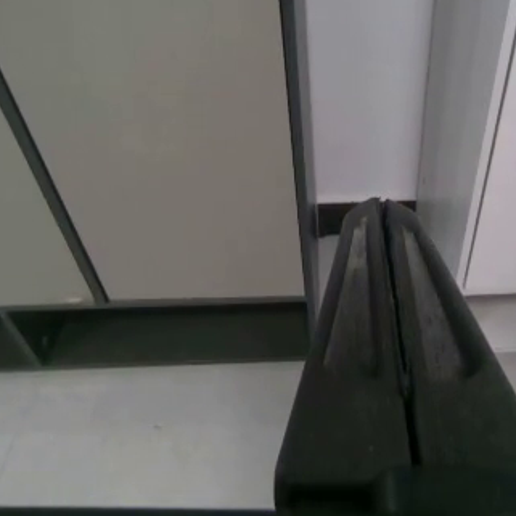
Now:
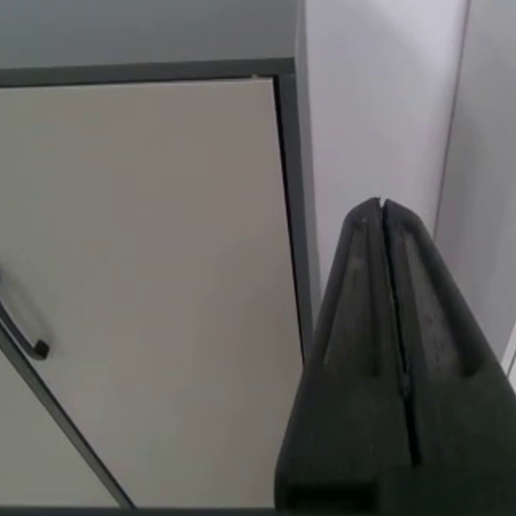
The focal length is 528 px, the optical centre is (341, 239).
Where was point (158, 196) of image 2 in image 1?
out of view
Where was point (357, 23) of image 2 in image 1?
out of view
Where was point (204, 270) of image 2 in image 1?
out of view
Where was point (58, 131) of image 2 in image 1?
out of view
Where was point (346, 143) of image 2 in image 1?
out of view
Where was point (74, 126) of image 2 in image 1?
out of view
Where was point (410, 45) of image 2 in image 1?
out of view
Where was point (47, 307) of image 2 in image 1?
out of view
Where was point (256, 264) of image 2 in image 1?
out of view
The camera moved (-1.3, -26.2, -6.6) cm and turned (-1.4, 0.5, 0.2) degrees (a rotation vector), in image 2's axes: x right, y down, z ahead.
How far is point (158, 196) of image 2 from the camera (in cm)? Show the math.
Match in image 1: out of view, so can't triangulate
Estimated depth ≈ 27.5 cm
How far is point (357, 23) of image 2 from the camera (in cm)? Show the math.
Match in image 1: out of view, so can't triangulate
Estimated depth ≈ 42.5 cm
